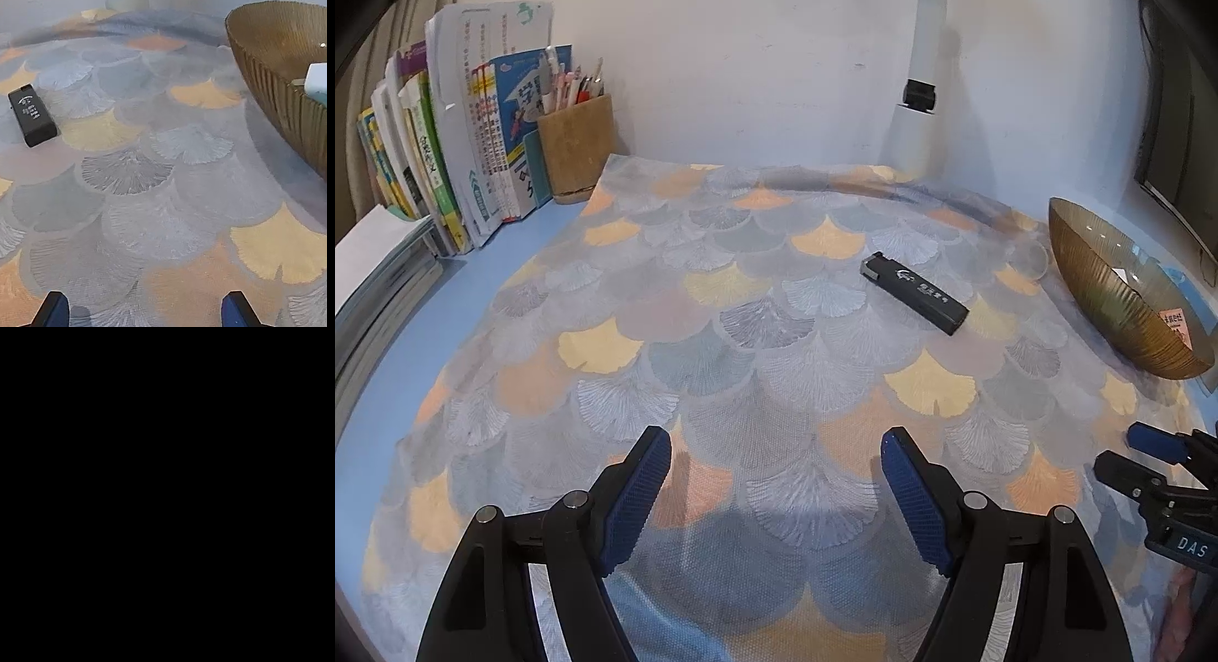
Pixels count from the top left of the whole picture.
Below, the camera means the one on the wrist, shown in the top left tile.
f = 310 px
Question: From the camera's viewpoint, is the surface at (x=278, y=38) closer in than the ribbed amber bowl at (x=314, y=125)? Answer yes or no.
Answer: No.

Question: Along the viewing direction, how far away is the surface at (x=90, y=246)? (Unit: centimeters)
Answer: 14.5 cm.

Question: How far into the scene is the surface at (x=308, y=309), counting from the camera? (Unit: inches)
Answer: 4.6 in.

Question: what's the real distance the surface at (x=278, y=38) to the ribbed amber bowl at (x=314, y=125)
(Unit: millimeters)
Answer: 158 mm.

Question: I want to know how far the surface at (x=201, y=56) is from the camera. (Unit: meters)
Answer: 0.283 m.

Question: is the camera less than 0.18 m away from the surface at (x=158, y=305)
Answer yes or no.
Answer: Yes.

